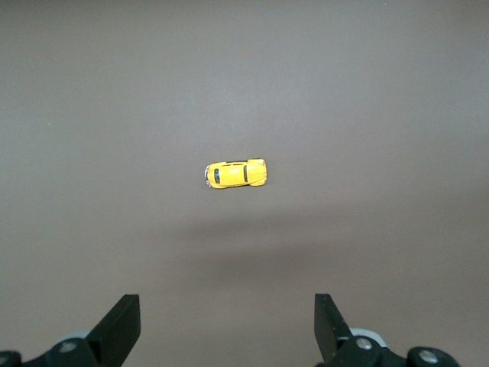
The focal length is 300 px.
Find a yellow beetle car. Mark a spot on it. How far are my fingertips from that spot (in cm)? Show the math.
Where the fingertips would meet: at (228, 298), depth: about 16.4 cm
Yellow beetle car: at (223, 175), depth: about 51.5 cm
Forward = object depth - fingertip depth = 51.5 - 16.4 = 35.1 cm
Right of the fingertips: about -3.0 cm
Down from the fingertips: about -8.2 cm
Straight-line distance = sqrt(forward^2 + right^2 + down^2) = sqrt(35.1^2 + (-3.0)^2 + (-8.2)^2) = 36.2 cm
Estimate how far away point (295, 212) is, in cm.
55.2
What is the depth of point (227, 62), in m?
0.52
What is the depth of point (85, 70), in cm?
52.3
